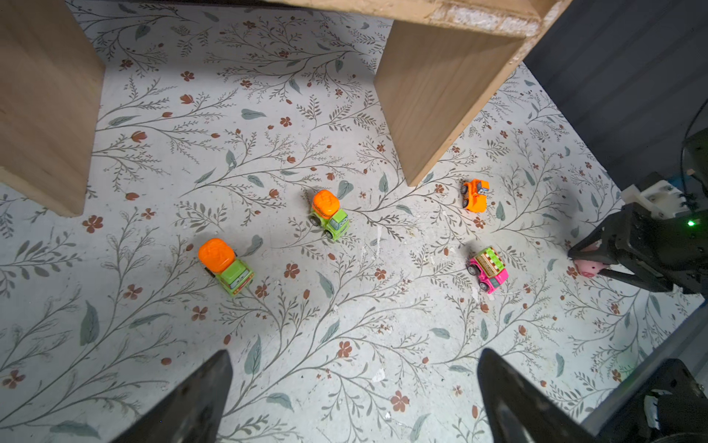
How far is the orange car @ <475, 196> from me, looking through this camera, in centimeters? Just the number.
36.2
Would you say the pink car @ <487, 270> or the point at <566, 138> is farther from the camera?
point at <566, 138>
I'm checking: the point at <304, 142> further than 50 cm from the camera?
no
